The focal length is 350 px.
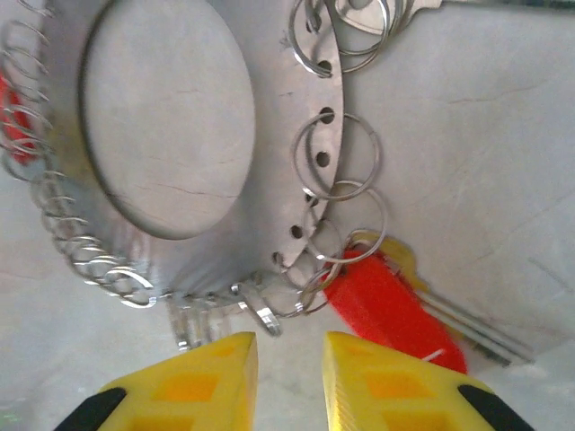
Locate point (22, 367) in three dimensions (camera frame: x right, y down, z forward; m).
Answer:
(-0.178, 0.103, 0.239)

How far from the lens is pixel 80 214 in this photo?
162 millimetres

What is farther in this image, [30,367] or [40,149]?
[30,367]

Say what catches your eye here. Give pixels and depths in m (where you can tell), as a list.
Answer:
- red-headed key [386, 310]: 0.096 m
- keyring [292, 81]

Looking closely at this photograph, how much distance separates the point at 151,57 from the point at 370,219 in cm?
9.3

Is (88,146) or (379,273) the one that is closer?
(379,273)

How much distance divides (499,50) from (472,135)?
0.059 ft

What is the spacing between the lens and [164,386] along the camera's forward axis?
6.7 cm

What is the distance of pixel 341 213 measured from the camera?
0.100 meters

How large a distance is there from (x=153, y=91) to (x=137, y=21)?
0.92 inches

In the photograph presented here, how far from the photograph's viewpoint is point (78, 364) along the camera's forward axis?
199mm

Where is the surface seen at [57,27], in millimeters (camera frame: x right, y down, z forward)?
(-92, -77, 143)

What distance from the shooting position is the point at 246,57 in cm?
10.4

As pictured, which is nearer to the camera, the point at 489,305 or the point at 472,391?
the point at 472,391

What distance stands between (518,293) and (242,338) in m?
0.067

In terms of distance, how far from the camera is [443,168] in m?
0.086

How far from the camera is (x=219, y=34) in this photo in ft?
0.351

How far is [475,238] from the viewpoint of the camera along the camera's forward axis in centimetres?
8.6
